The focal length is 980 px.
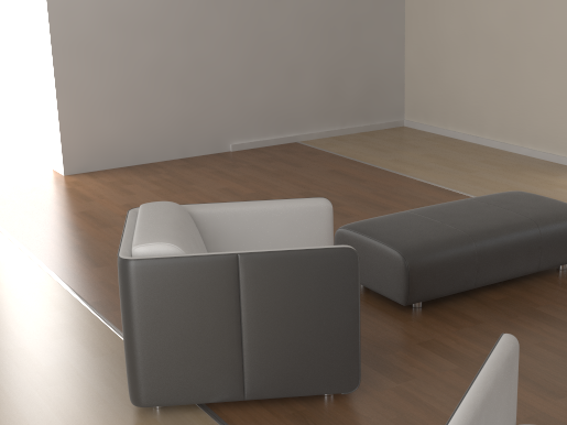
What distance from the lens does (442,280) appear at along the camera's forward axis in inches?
187

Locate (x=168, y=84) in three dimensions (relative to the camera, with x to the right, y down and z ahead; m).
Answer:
(-0.95, -1.06, 8.17)

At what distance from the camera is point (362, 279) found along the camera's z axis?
500 cm

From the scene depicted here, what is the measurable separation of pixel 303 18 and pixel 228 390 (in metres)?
5.45

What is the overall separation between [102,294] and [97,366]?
922mm

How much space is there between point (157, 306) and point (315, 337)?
62 cm

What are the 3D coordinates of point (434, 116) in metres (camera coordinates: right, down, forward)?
(1.40, -0.89, 9.08)

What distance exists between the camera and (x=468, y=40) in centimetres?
850

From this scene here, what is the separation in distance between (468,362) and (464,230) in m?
0.91

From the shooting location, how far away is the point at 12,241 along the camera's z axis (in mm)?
6169

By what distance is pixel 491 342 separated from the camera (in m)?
4.40

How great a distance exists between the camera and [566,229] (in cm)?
514

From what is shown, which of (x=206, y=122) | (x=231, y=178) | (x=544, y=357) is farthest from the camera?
(x=206, y=122)

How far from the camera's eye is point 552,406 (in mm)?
3787

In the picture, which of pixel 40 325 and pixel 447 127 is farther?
pixel 447 127

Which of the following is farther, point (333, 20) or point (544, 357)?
point (333, 20)

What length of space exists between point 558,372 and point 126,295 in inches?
72.2

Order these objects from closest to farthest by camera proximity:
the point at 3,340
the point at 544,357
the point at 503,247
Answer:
the point at 544,357
the point at 3,340
the point at 503,247

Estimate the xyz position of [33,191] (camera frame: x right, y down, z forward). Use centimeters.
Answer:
(-189, -16, 743)

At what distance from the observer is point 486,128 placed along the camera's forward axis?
8.48 meters

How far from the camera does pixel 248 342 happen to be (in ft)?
12.3

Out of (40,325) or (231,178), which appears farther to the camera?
(231,178)

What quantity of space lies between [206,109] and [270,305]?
16.0ft
